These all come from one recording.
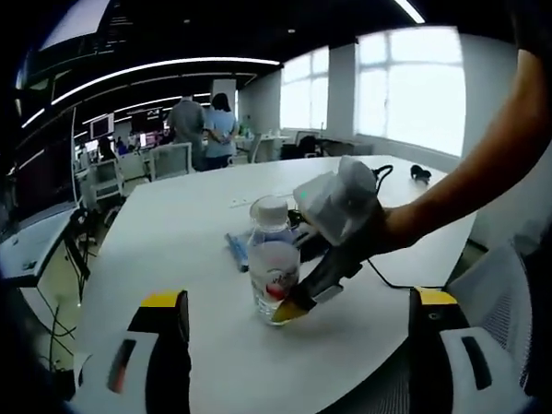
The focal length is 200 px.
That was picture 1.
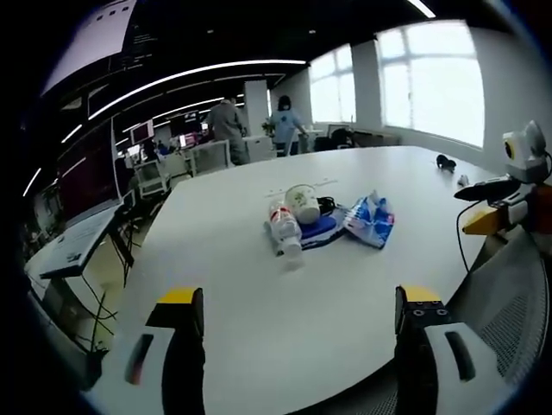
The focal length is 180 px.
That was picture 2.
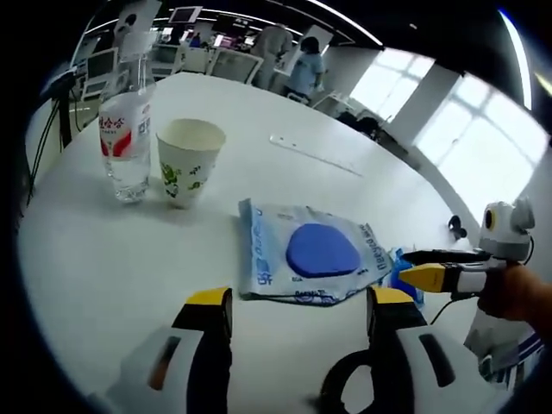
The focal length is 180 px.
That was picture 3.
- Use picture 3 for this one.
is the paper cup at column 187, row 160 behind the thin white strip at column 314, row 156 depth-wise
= Nope
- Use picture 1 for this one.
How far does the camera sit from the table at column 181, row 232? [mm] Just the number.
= 482
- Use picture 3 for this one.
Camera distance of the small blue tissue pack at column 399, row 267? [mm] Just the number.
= 261
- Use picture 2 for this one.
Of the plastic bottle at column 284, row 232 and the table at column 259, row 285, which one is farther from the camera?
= plastic bottle
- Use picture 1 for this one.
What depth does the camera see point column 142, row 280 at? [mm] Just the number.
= 305
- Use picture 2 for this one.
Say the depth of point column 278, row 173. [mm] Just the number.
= 868
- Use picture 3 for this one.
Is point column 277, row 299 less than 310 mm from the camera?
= Yep
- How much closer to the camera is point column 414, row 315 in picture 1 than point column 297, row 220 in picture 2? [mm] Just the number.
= 336
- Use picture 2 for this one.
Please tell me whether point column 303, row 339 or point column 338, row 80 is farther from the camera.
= point column 338, row 80
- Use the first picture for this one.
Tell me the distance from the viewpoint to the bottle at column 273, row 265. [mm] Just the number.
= 195
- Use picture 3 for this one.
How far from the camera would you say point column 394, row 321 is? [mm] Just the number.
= 66
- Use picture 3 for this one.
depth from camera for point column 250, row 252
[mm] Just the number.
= 187
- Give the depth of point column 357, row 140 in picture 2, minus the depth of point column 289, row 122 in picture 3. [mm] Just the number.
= 2186
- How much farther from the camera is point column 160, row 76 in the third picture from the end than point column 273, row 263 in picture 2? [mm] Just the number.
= 3216
